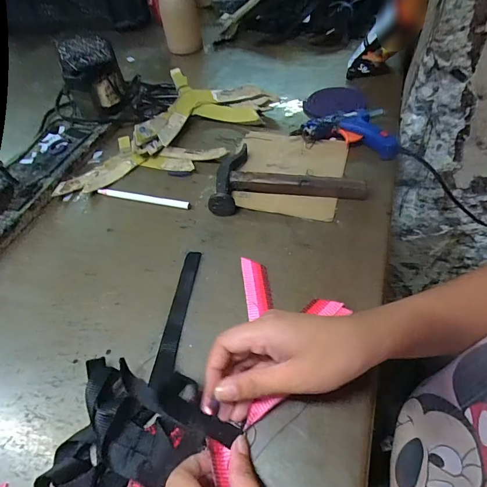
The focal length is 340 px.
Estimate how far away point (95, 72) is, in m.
0.508
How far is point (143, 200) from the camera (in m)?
0.449
